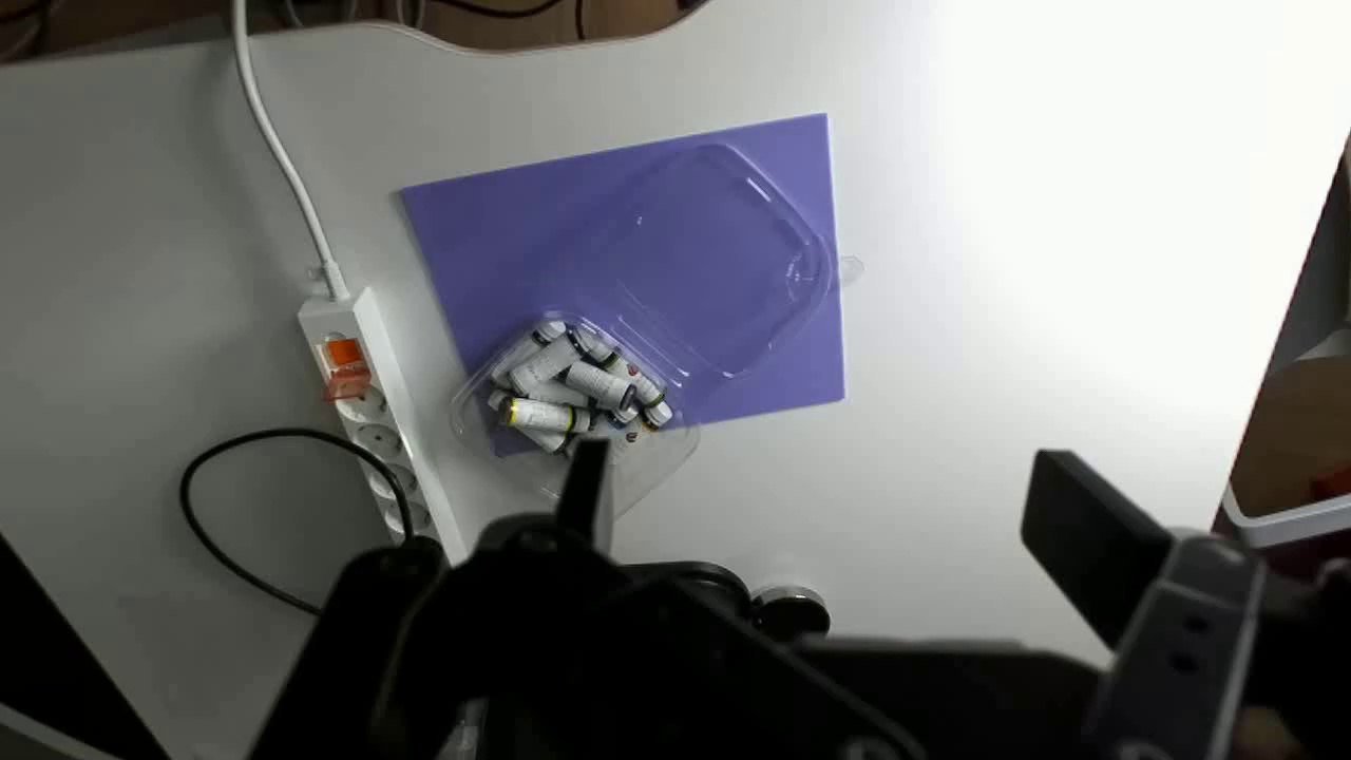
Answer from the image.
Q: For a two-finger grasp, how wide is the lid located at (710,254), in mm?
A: 182 mm
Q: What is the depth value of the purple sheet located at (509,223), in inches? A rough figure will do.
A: 24 in
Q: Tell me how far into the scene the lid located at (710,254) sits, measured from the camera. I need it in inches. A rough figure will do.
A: 25 in
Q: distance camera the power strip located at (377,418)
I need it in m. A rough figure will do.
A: 0.65 m
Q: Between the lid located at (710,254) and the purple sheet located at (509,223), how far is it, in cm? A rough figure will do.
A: 16 cm
